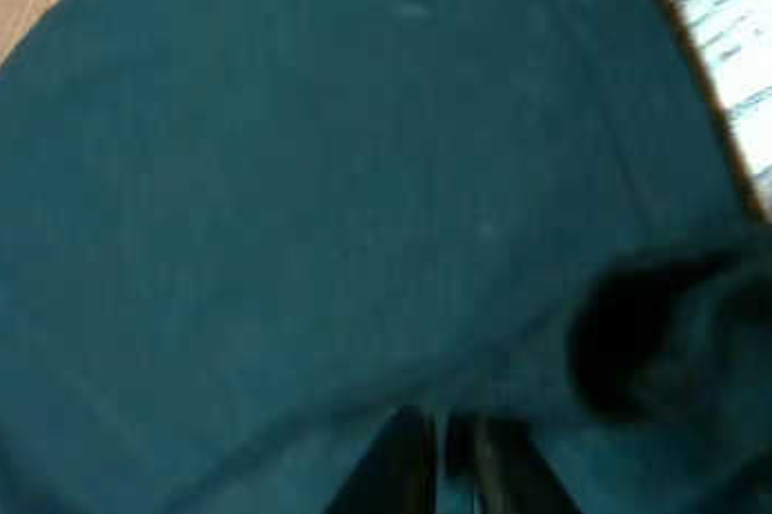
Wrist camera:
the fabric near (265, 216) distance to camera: 8.0in
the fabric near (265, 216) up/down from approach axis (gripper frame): down by 0.9in
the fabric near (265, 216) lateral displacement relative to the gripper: left by 2.1in
